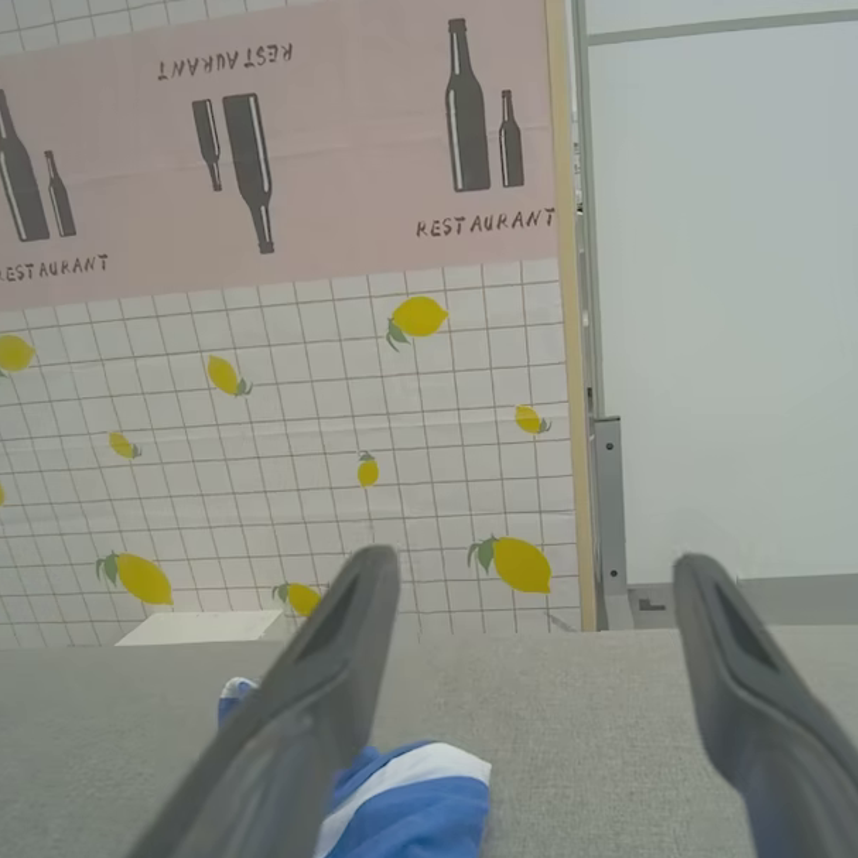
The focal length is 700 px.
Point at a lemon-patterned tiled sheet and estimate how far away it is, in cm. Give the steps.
Location: (79, 468)
Endpoints: (152, 296), (174, 608)
Size in the image = sqrt((174 - 152)^2 + (608 - 296)^2) = 313 px
Actual size ≈ 46.6 cm
Depth = focal length * actual size / size in the image = 700 * 46.6 / 313 = 104.2 cm
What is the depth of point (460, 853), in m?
0.273
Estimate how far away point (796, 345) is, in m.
1.025
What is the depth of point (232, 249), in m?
0.897
